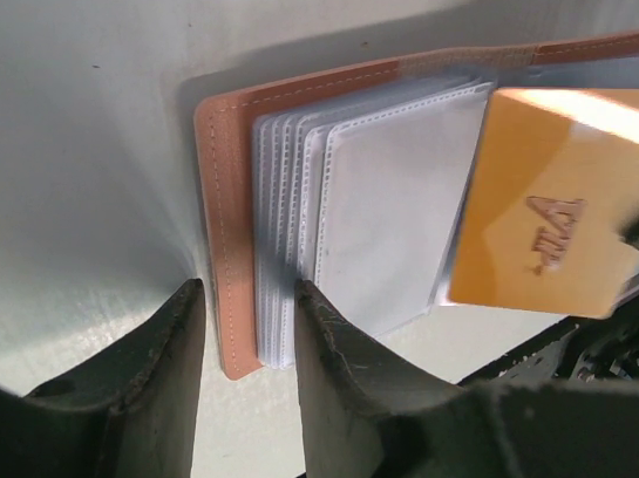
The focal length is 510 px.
Distance of the sleeves at <395, 199> from the gripper fingertips? Measure in m. Round it. Tell me briefly. That's about 0.05m.
